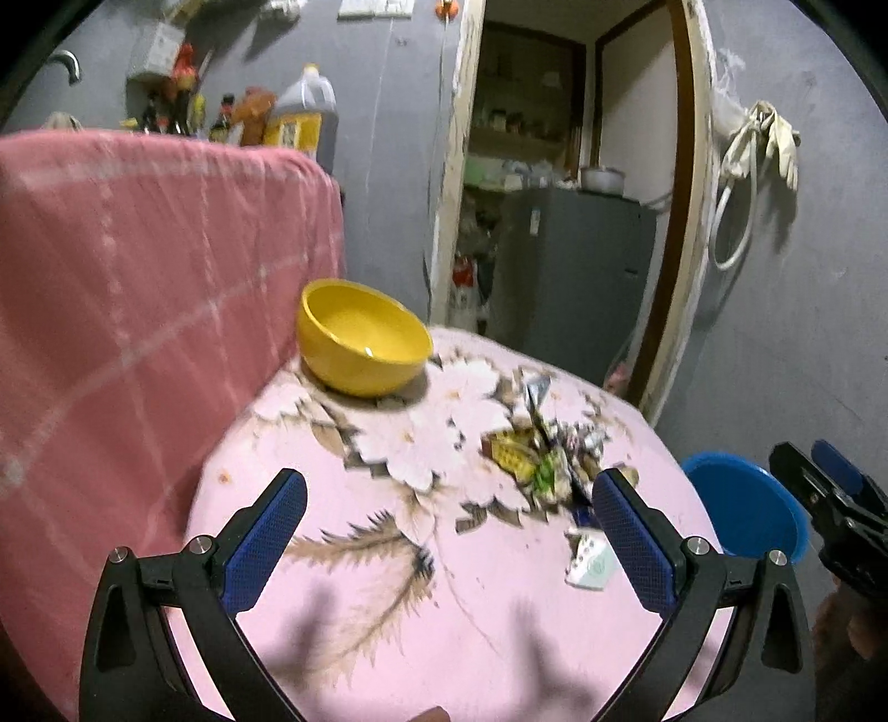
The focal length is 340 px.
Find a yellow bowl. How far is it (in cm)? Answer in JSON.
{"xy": [362, 362], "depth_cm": 27.3}
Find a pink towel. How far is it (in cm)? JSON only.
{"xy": [152, 372], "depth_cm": 15.3}
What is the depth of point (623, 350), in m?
1.227
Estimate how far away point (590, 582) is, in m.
0.182
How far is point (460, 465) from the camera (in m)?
0.278
